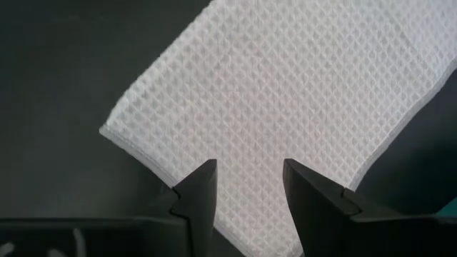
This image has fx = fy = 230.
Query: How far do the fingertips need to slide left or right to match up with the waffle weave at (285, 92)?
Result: right: 3.1 cm
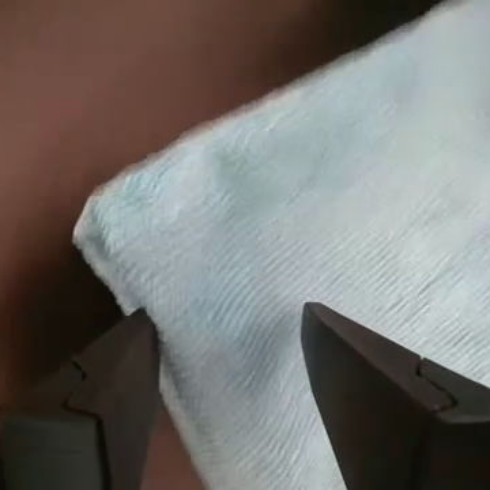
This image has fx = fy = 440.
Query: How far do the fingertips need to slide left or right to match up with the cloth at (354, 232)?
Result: right: 3.6 cm
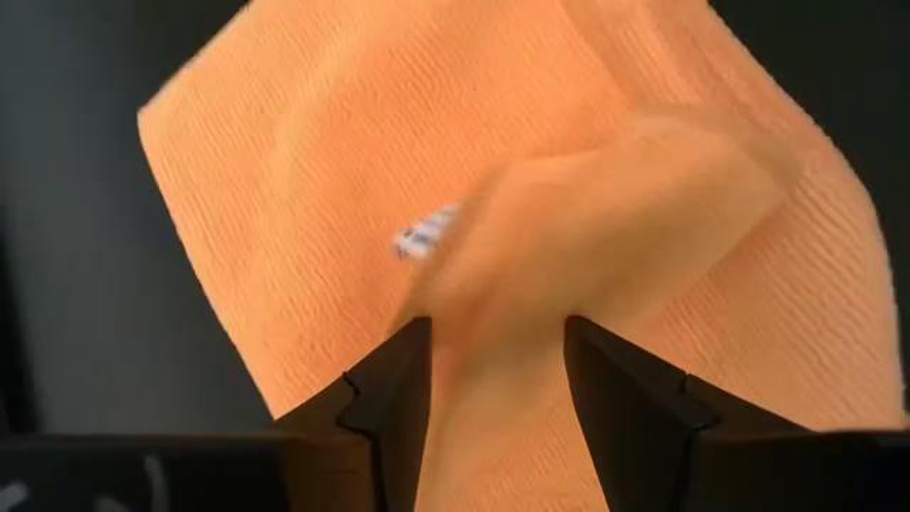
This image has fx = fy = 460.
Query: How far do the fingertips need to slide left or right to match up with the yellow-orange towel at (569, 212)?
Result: right: 1.9 cm
